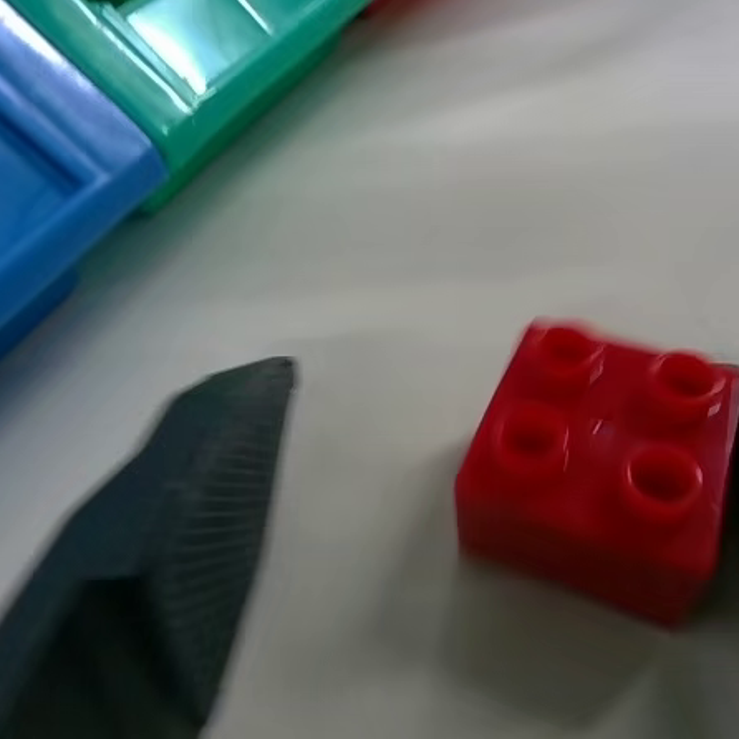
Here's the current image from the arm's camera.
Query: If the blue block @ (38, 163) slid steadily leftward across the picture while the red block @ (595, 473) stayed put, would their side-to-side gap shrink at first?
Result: no
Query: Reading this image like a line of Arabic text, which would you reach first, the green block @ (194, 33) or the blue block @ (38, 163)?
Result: the green block
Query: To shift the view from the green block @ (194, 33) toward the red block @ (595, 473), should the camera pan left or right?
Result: right
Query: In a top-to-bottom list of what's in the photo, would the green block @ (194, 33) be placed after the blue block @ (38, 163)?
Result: no
